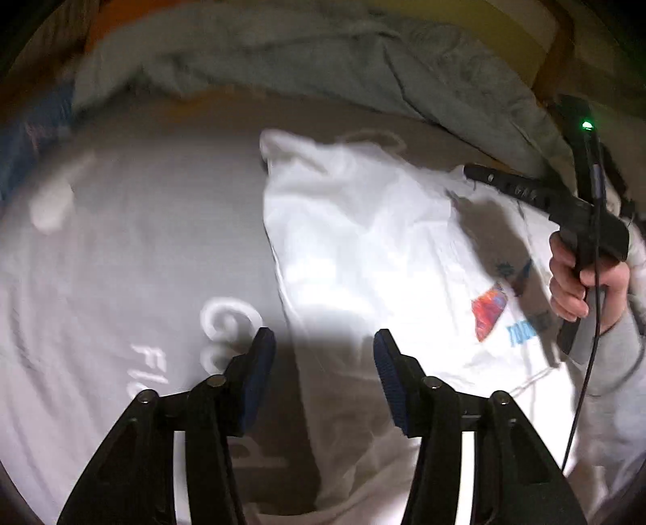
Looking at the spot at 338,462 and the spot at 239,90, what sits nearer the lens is the spot at 338,462.
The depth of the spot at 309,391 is 12.4 cm.
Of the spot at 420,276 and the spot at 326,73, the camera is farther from the spot at 326,73.
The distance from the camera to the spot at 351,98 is 36.6 cm.
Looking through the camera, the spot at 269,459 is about 9.9 cm away.
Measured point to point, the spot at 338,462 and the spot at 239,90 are 49.9 cm apart.
